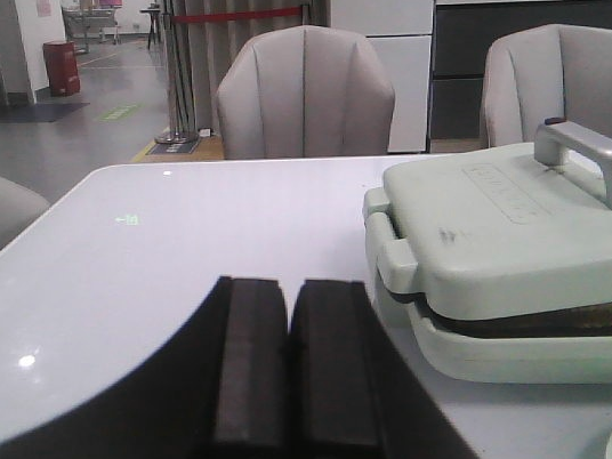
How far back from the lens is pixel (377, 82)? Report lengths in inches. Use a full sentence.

Seen from the camera, pixel (377, 82) lies at a depth of 59.0 in.

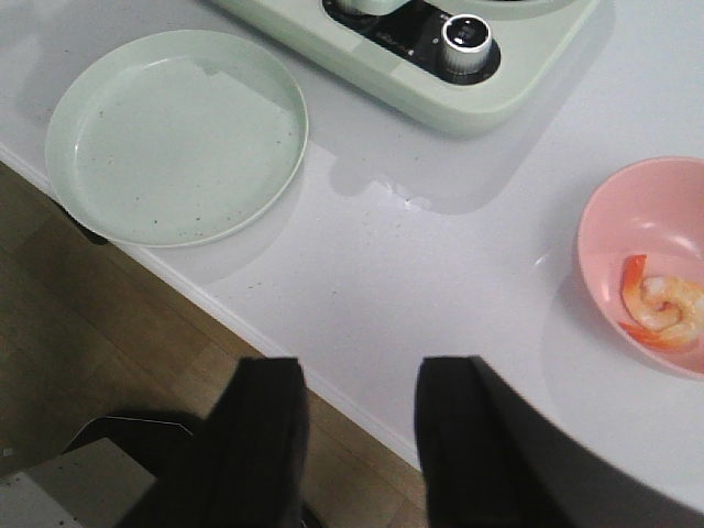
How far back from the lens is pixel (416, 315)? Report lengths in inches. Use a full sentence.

Seen from the camera, pixel (416, 315) lies at a depth of 14.0 in.

